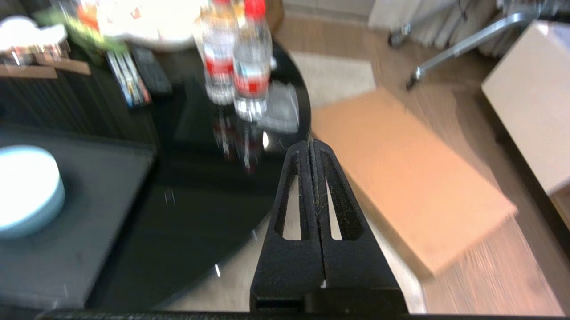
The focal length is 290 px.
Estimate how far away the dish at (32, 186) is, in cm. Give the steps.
Physical size ≈ 12.3 cm
Opposite edges: (32, 146), (32, 233)
Apparent size = 233 - 146 = 87 px
Distance = focal length * physical size / apparent size = 290 * 12.3 / 87 = 41.0 cm
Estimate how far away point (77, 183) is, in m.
0.427
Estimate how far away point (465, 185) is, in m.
1.006
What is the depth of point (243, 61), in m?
0.479
